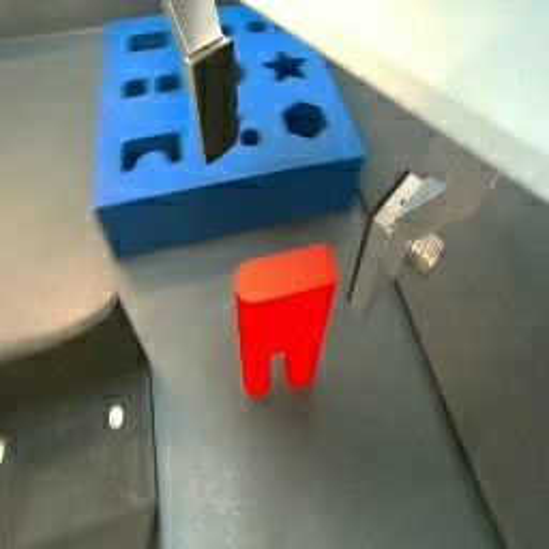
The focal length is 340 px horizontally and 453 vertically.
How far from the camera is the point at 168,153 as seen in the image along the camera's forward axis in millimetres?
309

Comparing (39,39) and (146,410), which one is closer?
(146,410)

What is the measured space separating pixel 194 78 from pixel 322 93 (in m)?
0.225

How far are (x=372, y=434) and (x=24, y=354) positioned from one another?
0.747 ft

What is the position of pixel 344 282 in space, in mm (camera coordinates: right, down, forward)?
(66, 5, 292)

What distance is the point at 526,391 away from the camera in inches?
8.08

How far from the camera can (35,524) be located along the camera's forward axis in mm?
202

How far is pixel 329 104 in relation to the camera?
12.63 inches

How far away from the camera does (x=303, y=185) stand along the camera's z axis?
29.5 cm

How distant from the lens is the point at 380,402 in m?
0.246

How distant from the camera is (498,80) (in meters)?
0.060

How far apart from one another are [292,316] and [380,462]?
11.2cm

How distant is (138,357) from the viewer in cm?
23.5

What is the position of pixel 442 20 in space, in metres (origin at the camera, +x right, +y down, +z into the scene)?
(0.034, -0.037, 0.065)

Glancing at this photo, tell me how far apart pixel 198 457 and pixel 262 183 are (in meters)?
0.167

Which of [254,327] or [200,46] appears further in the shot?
[254,327]

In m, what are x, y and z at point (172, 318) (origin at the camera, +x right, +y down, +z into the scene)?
(-0.078, 0.027, 0.274)

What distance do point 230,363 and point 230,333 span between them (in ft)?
0.064

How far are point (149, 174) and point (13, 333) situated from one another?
14.4cm

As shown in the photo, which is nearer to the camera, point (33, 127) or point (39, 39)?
point (33, 127)

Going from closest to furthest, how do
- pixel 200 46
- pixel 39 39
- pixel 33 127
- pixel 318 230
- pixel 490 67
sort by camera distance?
pixel 490 67
pixel 200 46
pixel 318 230
pixel 33 127
pixel 39 39

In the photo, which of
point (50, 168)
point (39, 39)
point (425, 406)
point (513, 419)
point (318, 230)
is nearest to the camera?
point (513, 419)

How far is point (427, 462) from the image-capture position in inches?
8.96
